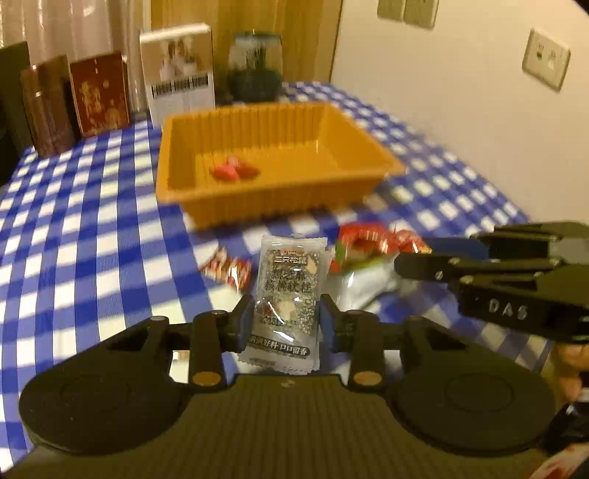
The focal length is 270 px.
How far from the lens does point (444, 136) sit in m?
0.50

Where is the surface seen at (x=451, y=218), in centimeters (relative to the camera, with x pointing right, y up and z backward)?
(23.4, 2.2, -34.4)

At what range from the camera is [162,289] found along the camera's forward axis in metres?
0.23

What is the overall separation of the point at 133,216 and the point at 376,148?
31.3 cm

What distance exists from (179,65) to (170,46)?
4.3cm

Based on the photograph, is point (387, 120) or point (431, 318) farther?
point (387, 120)

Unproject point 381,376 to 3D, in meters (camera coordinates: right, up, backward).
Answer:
(0.024, -0.036, -0.061)

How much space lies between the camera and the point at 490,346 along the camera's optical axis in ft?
0.68

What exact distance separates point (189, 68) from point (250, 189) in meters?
0.35

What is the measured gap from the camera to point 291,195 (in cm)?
28.9

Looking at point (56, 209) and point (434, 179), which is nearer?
point (56, 209)

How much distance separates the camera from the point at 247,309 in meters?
0.12

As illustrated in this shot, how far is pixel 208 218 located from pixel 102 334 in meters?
0.16

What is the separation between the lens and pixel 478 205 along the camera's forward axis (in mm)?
379

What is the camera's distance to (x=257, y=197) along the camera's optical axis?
0.896 feet

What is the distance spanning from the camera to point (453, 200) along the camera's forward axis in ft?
1.24

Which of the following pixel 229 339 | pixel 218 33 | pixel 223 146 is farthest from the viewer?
pixel 218 33

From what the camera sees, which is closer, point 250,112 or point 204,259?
point 204,259

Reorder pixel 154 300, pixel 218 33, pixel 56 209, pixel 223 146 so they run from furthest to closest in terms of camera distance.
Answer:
1. pixel 218 33
2. pixel 223 146
3. pixel 56 209
4. pixel 154 300

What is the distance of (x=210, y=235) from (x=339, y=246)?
135 millimetres

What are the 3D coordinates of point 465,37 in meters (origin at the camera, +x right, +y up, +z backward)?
(0.352, 0.389, -0.351)

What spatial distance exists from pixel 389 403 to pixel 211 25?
2.286 feet

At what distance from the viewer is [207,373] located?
2.47 inches
